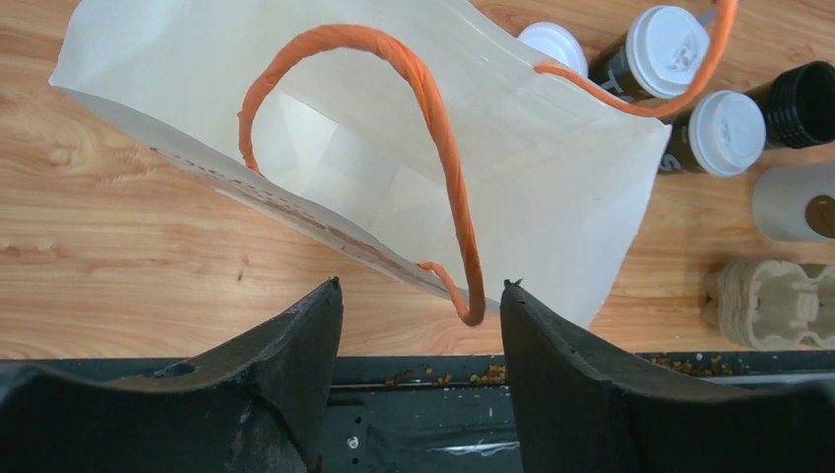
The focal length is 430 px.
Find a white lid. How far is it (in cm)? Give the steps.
Position in the image: (546, 36)
Endpoints: (528, 26), (586, 59)
Span in the image = √((586 − 528)² + (59 − 26)²) = 67 px
Physical span ≈ 7.4 cm
Depth = focal length × physical span ÷ span in the image = 430 × 7.4 ÷ 67 = 47.5 cm
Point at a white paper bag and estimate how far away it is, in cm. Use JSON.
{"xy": [569, 216], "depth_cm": 22.5}
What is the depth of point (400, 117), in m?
0.337
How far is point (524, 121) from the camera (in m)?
0.241
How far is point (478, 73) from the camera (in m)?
0.211
